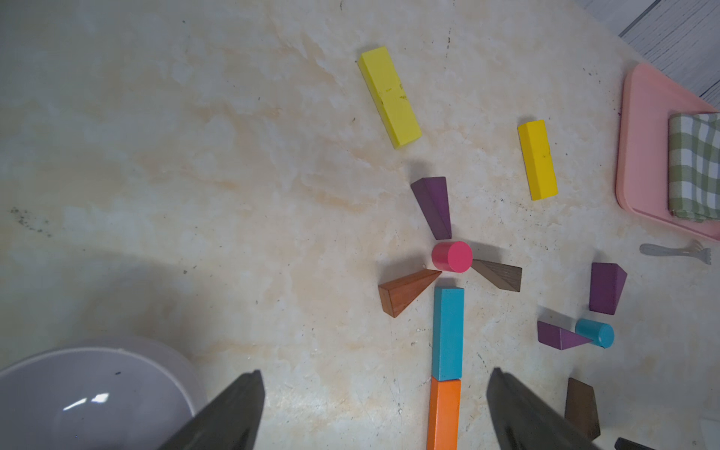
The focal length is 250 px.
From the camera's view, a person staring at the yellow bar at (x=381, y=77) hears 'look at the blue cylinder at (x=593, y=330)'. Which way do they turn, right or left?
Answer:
right
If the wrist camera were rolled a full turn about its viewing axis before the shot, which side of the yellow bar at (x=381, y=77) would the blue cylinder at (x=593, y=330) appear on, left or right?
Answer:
right
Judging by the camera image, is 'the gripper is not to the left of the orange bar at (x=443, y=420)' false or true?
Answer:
false
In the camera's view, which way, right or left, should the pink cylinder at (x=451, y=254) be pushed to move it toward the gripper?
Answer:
left
